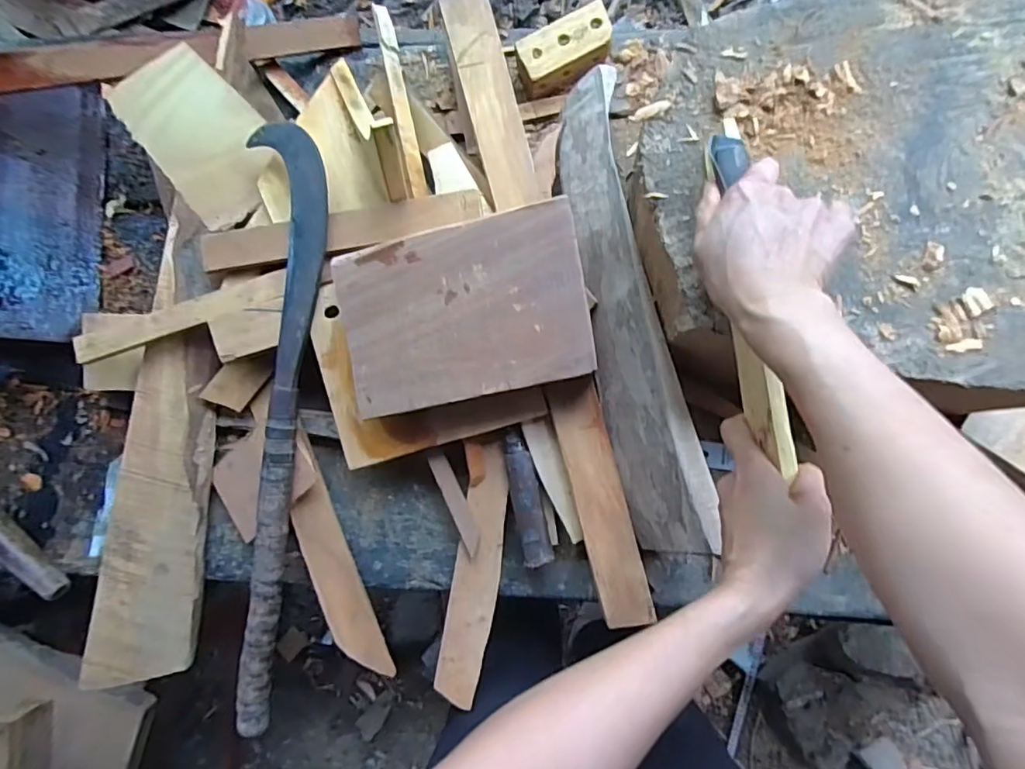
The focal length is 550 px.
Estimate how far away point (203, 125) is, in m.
0.584
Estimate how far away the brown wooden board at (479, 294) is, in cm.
50.3
